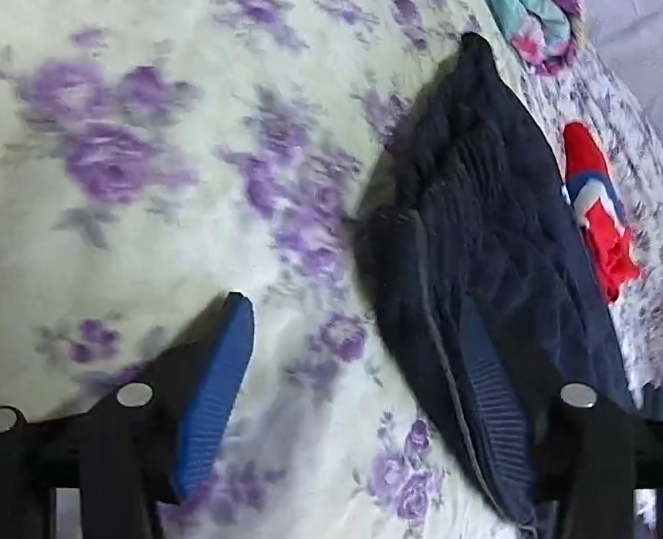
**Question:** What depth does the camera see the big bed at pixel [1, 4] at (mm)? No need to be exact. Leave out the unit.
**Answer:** 90

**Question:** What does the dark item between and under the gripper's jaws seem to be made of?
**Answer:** It seems to be made of soft fabric.

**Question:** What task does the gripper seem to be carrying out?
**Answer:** It seems to be picking up or handling a dark piece of fabric lying on a flowered sheet.

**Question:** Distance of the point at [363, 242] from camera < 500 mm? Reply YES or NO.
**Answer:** YES

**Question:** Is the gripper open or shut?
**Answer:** Open, jaws apart

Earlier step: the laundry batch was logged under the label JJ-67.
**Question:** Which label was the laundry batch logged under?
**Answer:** The laundry batch was logged under the label JJ-67.

